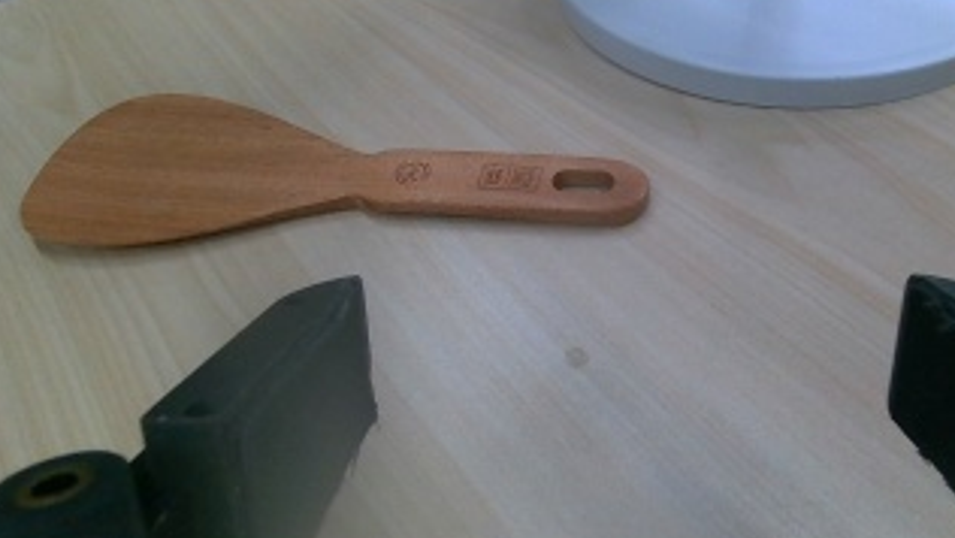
the beige utensil handle at column 563, row 188 ↔ the brown spatula at column 185, row 167 distance ... 14.0 centimeters
range to the beige utensil handle ... 21.5 centimeters
the beige utensil handle maximum length ... 9.2 centimeters
depth reading for the brown spatula ... 23.8 centimeters
